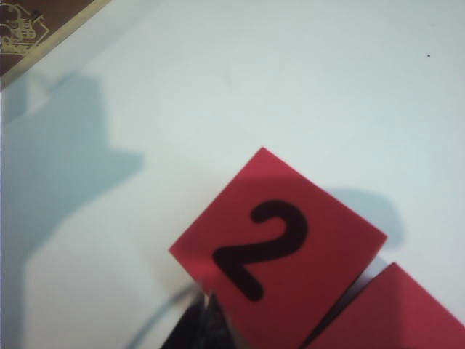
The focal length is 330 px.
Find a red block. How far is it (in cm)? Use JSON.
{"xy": [277, 247], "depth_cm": 10.0}
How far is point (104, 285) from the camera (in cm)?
16.8
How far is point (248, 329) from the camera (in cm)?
9.5
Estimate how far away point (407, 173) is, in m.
0.148
